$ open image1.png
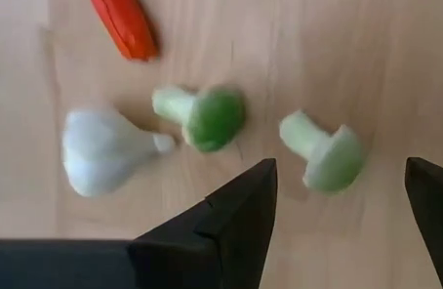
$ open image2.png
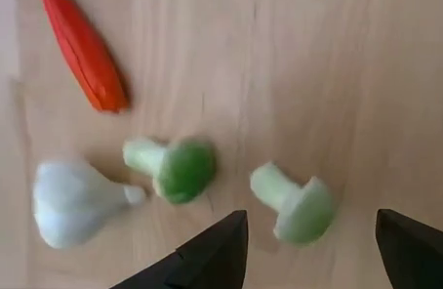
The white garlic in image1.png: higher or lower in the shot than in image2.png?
higher

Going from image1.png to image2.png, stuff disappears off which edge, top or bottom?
bottom

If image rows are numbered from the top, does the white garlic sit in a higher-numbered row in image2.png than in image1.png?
yes

